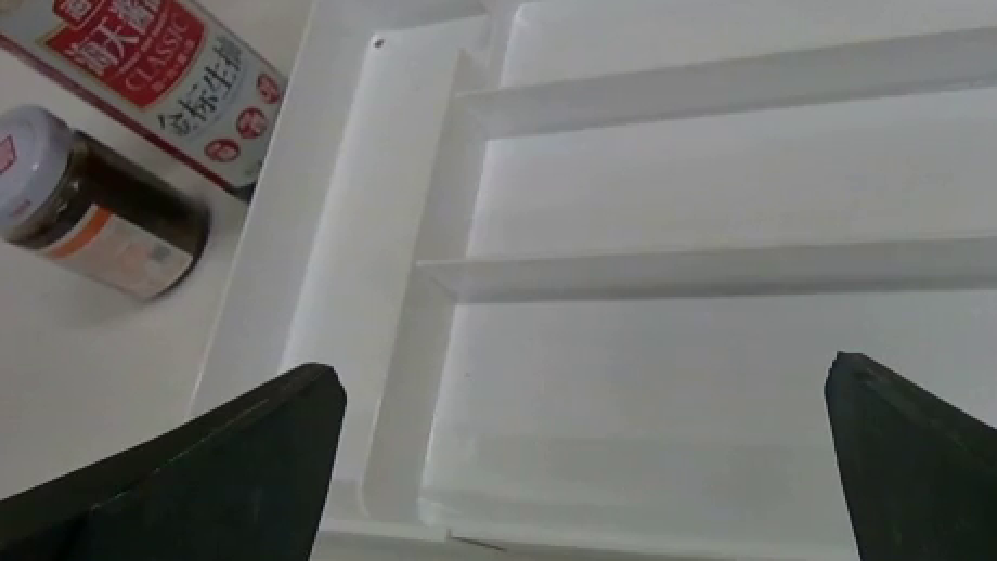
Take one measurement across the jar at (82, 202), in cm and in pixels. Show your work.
Real span ~ 5.8 cm
Opposite edges: (56, 261), (106, 148)
Span in pixels = sqrt((106 - 56)**2 + (261 - 148)**2) = 124 px
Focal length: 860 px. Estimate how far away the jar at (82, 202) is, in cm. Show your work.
Distance from the camera = focal length * real span / span in pixels = 860 * 5.8 / 124 = 40.2 cm
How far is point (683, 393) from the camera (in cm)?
30.9
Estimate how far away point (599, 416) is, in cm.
31.7
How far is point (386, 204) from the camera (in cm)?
40.4
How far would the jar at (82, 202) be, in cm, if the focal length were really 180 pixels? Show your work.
Distance from the camera = focal length * real span / span in pixels = 180 * 5.8 / 124 = 8.4 cm
